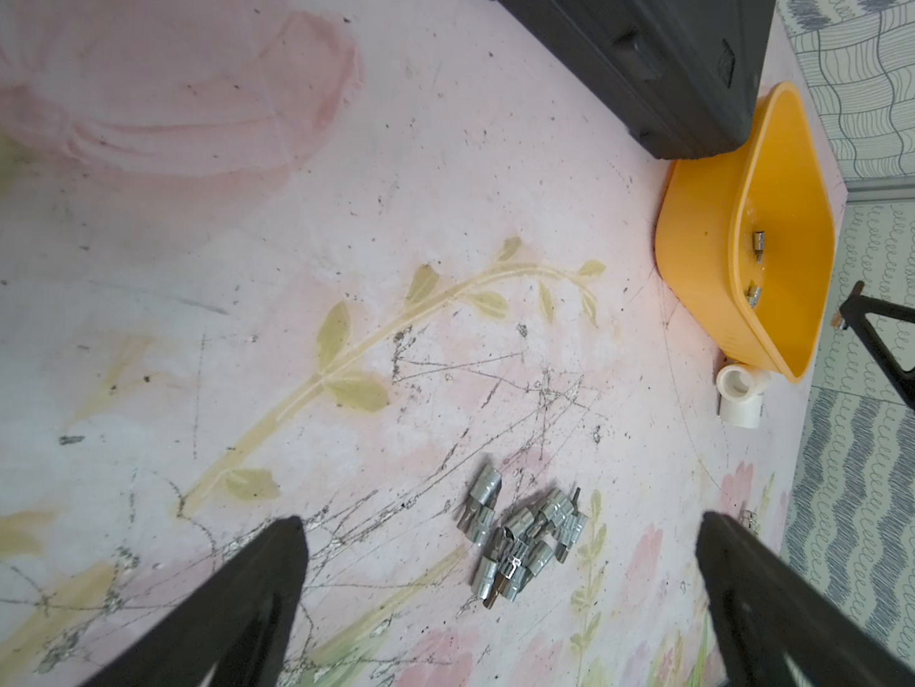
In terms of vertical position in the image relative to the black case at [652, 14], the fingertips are further down.
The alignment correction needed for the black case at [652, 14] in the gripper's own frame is 6.8 cm right and 11.2 cm up.
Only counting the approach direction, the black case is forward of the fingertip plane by 16.1 cm.
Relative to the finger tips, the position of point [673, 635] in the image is lower.
